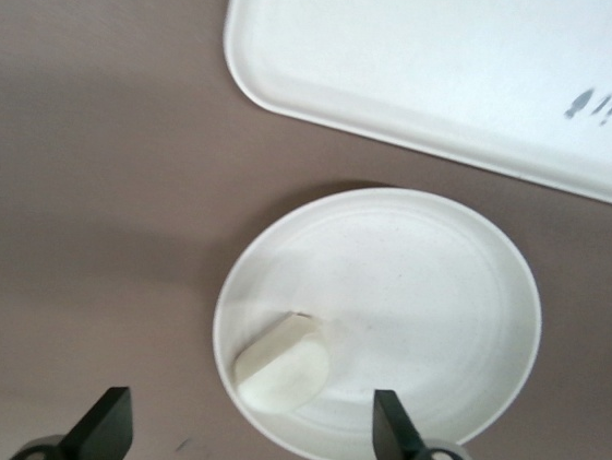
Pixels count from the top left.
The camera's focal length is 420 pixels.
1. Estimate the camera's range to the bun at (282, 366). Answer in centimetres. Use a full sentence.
The bun at (282, 366) is at a depth of 25.5 cm.
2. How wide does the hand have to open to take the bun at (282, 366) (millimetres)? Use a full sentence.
Side to side, the width of the bun at (282, 366) is about 66 mm.
